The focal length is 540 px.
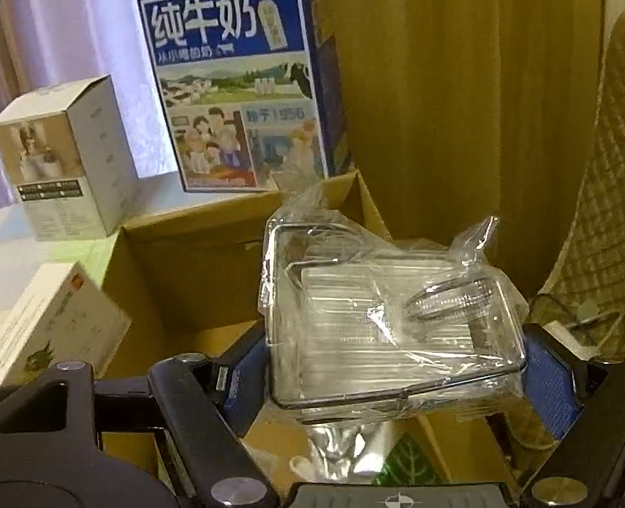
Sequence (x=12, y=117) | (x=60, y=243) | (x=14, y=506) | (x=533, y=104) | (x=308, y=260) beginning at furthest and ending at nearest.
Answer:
1. (x=533, y=104)
2. (x=60, y=243)
3. (x=12, y=117)
4. (x=308, y=260)
5. (x=14, y=506)

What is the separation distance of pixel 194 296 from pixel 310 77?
0.286 m

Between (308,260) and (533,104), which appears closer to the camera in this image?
(308,260)

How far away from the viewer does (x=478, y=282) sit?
13.4cm

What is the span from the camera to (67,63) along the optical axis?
4.478ft

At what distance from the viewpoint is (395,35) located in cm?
73.9

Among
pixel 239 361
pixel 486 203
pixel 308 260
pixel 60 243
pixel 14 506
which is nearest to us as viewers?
pixel 14 506

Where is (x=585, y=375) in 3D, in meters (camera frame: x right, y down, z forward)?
(0.050, 0.024, 0.091)

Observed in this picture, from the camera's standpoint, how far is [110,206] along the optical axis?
696 mm

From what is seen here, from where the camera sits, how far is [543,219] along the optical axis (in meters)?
0.964

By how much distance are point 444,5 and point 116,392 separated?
775 mm

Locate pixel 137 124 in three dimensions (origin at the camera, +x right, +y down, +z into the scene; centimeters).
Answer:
(-52.7, -36.6, 152.6)

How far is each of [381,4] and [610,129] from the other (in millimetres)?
395

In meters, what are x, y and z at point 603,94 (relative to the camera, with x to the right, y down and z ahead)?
(0.440, -0.240, 0.720)

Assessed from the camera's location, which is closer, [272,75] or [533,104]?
[272,75]

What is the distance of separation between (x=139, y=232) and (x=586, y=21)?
760 mm

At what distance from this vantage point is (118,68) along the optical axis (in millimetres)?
1411

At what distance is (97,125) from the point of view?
65.9 centimetres

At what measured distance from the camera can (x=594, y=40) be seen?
777 millimetres

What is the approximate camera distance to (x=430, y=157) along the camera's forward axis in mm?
856

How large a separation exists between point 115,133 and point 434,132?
48.6cm

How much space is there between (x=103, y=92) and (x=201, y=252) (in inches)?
13.69

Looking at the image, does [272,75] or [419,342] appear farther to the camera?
[272,75]
